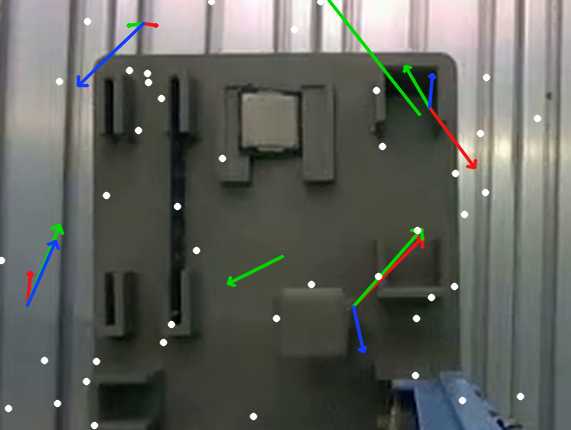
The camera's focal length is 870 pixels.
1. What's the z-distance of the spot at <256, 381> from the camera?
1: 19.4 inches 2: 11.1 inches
1
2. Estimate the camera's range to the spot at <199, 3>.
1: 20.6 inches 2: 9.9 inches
1
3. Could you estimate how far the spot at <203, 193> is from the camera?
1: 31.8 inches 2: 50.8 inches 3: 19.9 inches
3
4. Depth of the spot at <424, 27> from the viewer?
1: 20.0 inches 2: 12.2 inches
1
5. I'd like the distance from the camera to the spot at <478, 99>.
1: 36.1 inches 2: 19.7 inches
2
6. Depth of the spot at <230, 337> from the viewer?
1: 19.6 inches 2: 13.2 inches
1
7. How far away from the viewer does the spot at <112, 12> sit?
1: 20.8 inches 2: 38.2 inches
1
